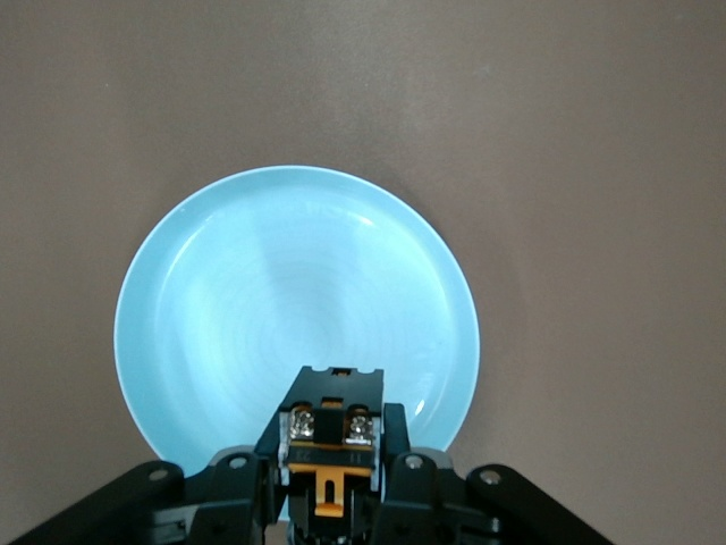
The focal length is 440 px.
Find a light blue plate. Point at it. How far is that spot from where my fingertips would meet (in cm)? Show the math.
Where the fingertips would meet: at (339, 443), depth ≈ 16.4 cm
Light blue plate: at (284, 269), depth ≈ 23.3 cm
Ahead = object depth - fingertip depth = 23.3 - 16.4 = 6.9 cm
Right of the fingertips ≈ -3.3 cm
Down from the fingertips ≈ -6.6 cm
Total distance = √(ahead² + right² + down²) = √(6.9² + (-3.3)² + (-6.6)²) = 10.1 cm
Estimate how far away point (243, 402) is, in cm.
24.1
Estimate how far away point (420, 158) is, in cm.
23.1
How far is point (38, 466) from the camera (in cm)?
25.3
